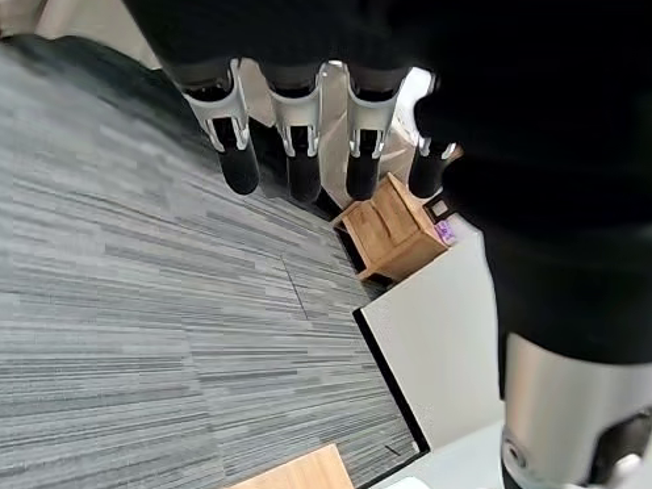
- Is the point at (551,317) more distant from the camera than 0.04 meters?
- yes
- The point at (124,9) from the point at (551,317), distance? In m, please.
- about 1.321 meters
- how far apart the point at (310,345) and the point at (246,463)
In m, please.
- about 0.474 meters
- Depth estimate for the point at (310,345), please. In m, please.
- about 1.292 meters
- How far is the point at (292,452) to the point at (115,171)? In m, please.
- about 0.827 meters
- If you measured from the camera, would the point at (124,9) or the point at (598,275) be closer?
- the point at (598,275)
